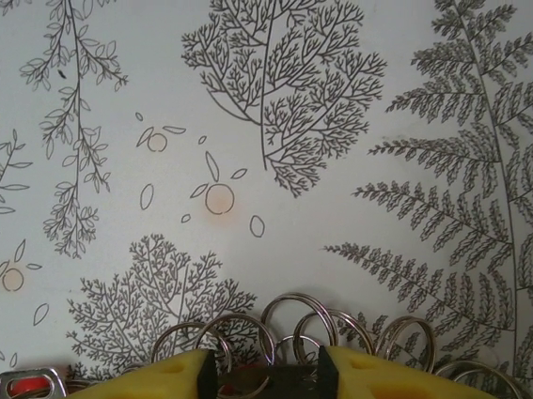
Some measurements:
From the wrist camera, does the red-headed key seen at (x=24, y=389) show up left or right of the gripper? Left
